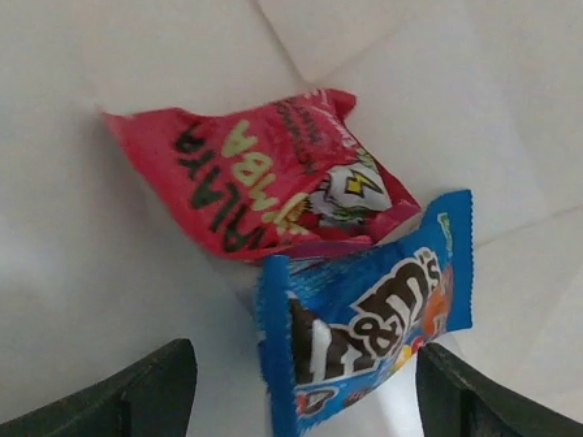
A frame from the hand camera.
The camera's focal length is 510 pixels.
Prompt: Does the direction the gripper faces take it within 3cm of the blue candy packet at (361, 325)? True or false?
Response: true

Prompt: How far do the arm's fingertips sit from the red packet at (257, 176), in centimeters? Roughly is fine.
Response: 5cm

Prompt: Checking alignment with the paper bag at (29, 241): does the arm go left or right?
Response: left

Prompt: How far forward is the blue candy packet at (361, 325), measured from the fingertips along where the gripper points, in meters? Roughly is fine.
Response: 0.01m

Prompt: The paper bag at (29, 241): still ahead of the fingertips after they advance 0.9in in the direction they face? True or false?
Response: false

